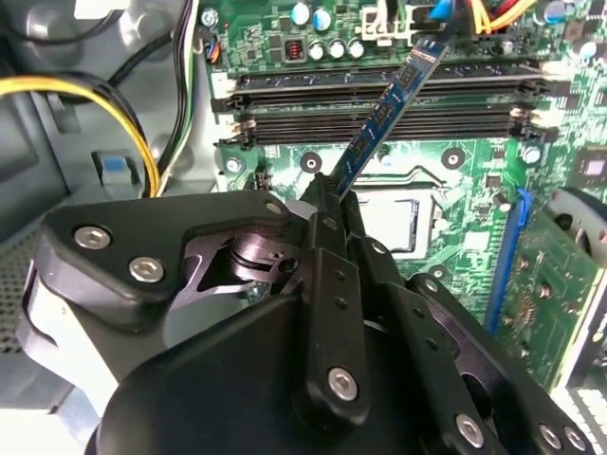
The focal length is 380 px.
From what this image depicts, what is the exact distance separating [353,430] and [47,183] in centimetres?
23.9

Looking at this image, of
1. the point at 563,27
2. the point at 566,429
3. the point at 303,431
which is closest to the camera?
the point at 303,431

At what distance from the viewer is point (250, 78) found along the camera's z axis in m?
0.180

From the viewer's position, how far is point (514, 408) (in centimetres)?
8.7

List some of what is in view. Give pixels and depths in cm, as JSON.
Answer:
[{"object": "long black memory sockets", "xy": [313, 126], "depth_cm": 19.4}, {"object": "green motherboard", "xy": [455, 171], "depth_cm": 20.3}]

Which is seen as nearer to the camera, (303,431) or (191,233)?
(303,431)

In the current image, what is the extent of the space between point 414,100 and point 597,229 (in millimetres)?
97

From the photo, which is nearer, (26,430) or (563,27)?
(26,430)

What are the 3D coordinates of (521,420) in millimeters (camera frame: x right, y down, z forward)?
(49, 44, 83)

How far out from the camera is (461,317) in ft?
0.371

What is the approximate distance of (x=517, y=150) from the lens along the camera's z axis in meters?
0.193

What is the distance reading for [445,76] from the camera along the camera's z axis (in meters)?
0.160

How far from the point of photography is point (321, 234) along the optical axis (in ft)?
0.379

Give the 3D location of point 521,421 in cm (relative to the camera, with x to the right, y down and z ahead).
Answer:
(4.9, 4.4, 8.3)

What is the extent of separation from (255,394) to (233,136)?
151 millimetres

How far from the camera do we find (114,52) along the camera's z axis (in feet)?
0.649

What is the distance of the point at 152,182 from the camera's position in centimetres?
20.1

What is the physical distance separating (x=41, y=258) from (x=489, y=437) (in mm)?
90
